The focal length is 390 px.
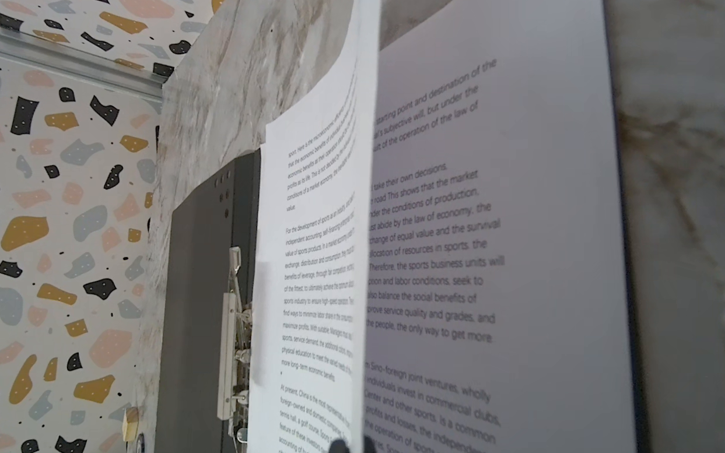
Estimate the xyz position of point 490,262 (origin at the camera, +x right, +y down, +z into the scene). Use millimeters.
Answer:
(40, 11, 124)

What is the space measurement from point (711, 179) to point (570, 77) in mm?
43

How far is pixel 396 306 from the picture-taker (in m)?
0.155

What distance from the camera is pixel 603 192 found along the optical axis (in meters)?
0.102

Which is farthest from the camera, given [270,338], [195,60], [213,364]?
[195,60]

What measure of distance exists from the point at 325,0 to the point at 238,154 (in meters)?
0.136

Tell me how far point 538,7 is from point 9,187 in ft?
2.357

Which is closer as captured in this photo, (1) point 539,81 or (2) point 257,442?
(1) point 539,81

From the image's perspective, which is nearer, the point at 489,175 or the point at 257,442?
the point at 489,175

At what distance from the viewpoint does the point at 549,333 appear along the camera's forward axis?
108 millimetres

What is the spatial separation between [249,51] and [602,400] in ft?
1.080

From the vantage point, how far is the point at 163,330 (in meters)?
0.462

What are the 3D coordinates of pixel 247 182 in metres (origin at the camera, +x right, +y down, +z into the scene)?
(-0.086, -0.030, 0.286)

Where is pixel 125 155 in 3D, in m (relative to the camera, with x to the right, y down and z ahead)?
(-0.399, -0.111, 0.646)

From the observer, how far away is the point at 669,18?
0.317ft

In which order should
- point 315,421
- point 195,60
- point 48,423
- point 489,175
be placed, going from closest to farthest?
point 489,175 → point 315,421 → point 195,60 → point 48,423

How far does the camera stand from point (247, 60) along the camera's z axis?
0.328 metres

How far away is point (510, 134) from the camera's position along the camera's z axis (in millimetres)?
124

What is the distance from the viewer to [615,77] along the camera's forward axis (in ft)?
0.343

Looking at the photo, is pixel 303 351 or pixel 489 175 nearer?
pixel 489 175

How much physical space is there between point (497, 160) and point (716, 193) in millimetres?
54

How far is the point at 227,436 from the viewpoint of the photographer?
262 mm

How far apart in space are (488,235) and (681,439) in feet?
0.211
